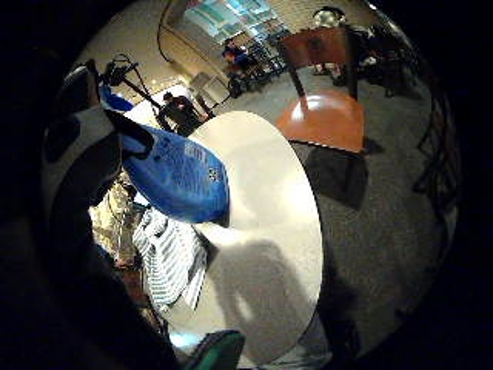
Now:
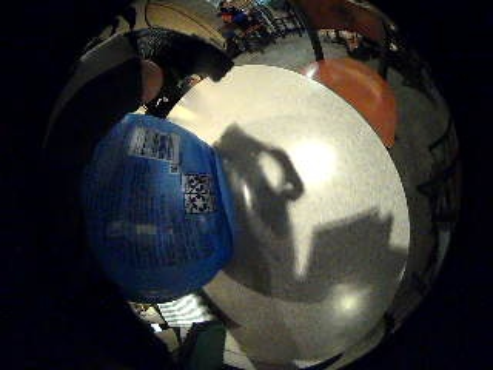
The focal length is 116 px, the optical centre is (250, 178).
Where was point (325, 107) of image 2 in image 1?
[263, 125]
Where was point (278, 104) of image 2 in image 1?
[246, 128]
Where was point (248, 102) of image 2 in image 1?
[235, 130]
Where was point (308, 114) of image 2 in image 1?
[256, 130]
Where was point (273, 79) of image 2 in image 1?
[247, 117]
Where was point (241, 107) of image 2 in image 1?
[232, 132]
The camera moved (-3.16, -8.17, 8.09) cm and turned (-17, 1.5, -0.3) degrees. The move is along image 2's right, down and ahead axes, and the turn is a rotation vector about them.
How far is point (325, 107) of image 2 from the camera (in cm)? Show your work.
Same point in image 1: (263, 125)
Lens distortion: too large to triangulate
Estimated depth ≈ 5.8 cm
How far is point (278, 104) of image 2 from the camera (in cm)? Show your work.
Same point in image 1: (246, 128)
Lens distortion: too large to triangulate
Estimated depth ≈ 7.8 cm
